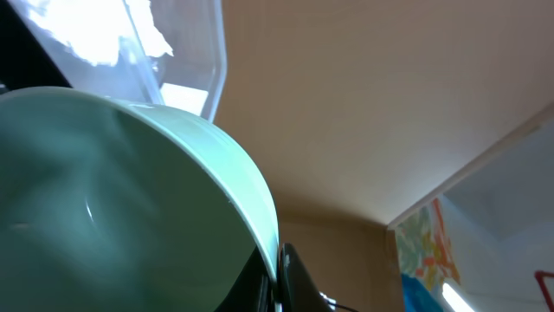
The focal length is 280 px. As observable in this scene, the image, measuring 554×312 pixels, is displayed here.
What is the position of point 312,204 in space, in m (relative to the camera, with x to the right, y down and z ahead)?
(0.141, 0.193, 1.137)

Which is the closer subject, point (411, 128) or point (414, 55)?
point (414, 55)

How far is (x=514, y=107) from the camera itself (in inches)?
24.16

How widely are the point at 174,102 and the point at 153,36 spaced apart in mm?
79

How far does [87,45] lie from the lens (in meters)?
0.231

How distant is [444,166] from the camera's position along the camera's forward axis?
83.3cm

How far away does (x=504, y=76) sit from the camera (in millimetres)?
552

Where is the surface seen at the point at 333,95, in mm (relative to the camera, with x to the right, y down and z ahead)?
(127, -139, 641)

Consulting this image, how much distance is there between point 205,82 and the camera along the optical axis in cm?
37.6

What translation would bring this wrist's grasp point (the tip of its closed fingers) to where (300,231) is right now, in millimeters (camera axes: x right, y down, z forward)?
(106, 307, 1188)

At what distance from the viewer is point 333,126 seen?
728 mm

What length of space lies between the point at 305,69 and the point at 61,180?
525 mm

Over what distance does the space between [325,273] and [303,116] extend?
77.6 centimetres

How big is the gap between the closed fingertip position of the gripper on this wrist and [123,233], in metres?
0.090

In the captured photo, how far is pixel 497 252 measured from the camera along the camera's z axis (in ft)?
6.233

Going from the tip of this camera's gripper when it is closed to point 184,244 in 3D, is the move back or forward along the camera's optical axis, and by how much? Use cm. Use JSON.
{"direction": "forward", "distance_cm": 4.8}

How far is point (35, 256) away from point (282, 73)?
1.773 feet

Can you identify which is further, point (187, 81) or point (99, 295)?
point (187, 81)

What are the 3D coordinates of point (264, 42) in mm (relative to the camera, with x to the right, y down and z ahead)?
(-26, -221, 540)

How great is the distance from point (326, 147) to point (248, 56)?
357 millimetres

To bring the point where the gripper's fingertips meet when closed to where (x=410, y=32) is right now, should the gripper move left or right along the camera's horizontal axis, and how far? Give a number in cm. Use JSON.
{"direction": "right", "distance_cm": 23.7}

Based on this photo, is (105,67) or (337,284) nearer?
(105,67)

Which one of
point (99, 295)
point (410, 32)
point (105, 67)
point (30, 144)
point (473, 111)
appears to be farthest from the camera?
point (473, 111)

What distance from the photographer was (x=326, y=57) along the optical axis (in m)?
0.556

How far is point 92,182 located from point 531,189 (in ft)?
6.697

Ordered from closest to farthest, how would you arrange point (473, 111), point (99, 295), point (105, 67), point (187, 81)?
point (99, 295) < point (105, 67) < point (187, 81) < point (473, 111)

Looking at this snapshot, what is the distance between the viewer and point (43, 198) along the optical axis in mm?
121
